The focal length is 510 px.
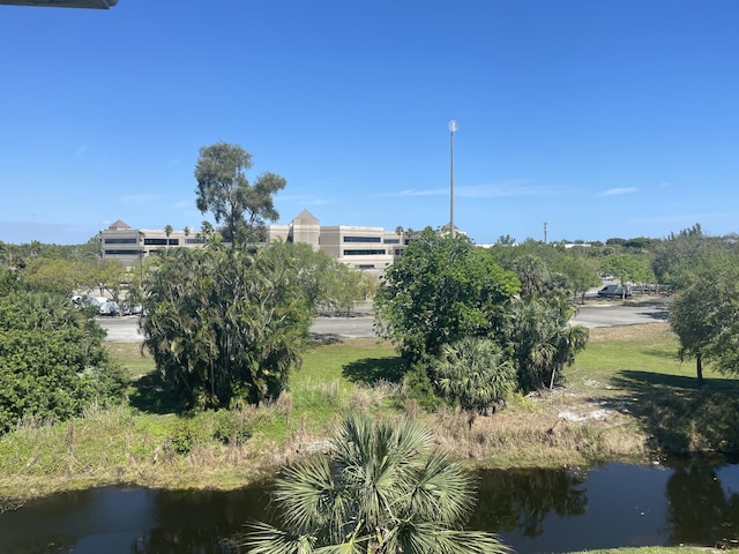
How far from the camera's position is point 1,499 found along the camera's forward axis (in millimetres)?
16484

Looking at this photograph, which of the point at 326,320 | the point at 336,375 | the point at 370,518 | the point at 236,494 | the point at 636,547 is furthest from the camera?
the point at 326,320

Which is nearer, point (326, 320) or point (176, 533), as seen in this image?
point (176, 533)

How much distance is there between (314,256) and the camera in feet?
137

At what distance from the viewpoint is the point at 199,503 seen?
54.1 ft

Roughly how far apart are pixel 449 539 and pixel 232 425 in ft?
44.6

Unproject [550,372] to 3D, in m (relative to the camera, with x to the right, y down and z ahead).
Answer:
(9.37, 4.94, 26.38)

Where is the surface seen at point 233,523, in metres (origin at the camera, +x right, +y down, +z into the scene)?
(-4.13, 7.51, 15.49)

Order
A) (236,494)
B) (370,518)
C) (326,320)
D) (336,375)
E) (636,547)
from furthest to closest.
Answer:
(326,320)
(336,375)
(236,494)
(636,547)
(370,518)

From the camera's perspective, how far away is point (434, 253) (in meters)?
25.7

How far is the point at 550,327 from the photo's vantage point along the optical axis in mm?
25125

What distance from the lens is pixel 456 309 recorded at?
24094mm

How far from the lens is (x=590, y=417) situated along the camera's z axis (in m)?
22.9

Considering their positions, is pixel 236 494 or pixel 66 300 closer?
pixel 236 494

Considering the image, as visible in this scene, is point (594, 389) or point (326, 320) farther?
point (326, 320)

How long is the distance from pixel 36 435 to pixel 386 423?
16190 millimetres

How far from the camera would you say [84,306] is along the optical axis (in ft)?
79.6

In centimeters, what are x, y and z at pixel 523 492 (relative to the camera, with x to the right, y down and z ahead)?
(535, 747, 1764)

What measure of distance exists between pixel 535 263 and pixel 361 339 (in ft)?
70.6

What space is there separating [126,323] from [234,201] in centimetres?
1723

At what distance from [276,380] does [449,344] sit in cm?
833

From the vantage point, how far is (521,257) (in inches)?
2051

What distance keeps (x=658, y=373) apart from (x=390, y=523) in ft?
94.3
